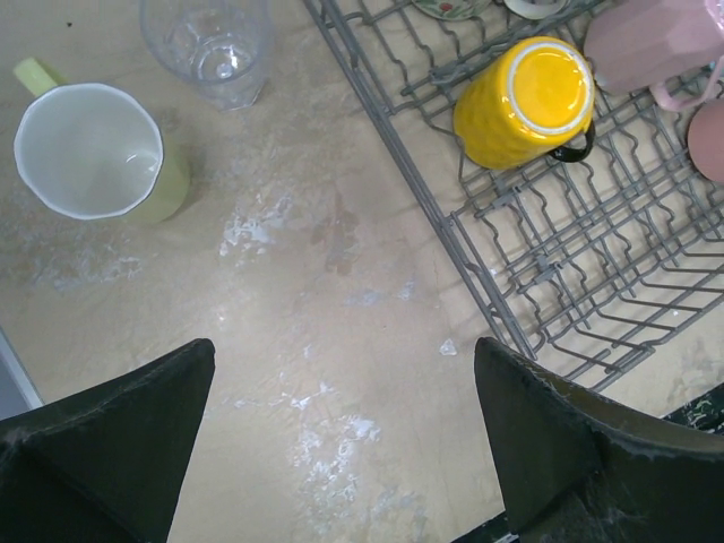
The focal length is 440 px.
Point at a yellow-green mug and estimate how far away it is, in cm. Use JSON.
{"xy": [94, 155], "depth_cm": 32.9}
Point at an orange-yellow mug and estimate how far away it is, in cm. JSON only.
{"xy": [528, 104], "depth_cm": 32.6}
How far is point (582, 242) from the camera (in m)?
0.44
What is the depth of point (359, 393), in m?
0.41
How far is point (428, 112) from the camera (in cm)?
40.9
